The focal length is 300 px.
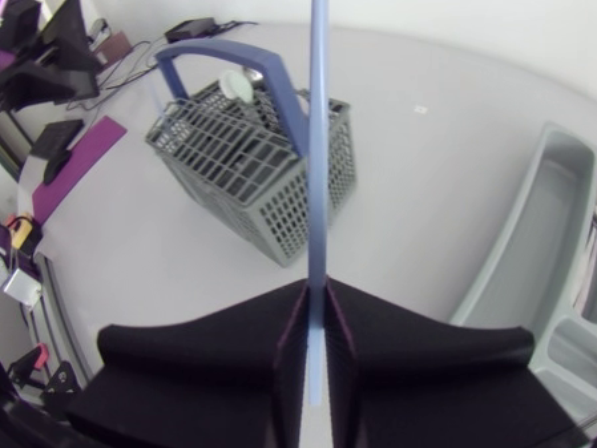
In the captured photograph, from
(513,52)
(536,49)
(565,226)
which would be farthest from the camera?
(513,52)

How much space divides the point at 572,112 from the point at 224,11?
1.134 meters

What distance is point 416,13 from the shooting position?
1.711ft

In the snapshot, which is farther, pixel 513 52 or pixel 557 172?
pixel 513 52

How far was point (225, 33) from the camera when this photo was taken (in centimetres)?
87.5

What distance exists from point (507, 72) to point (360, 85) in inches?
12.11

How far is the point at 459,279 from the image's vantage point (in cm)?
27.3

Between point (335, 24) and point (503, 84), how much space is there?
19.15 inches

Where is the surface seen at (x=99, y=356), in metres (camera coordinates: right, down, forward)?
(-0.277, 0.186, 0.321)

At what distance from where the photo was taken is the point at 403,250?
0.309 metres

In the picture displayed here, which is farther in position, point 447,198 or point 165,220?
point 165,220

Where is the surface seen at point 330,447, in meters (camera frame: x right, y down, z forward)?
(0.024, 0.203, 0.219)

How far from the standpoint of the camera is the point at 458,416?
0.034m

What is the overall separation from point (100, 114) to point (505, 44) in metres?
1.135

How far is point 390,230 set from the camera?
1.071ft

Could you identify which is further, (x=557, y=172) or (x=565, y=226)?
(x=557, y=172)

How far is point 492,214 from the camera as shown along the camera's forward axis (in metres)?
0.299

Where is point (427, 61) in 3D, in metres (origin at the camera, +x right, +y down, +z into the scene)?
(0.254, -0.322, 0.501)

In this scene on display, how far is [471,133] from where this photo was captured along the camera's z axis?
0.372 m

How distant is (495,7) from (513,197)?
0.420m

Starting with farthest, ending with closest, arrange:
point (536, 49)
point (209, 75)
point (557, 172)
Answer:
1. point (209, 75)
2. point (536, 49)
3. point (557, 172)

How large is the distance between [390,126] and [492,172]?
16.5cm

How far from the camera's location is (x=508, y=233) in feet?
0.765
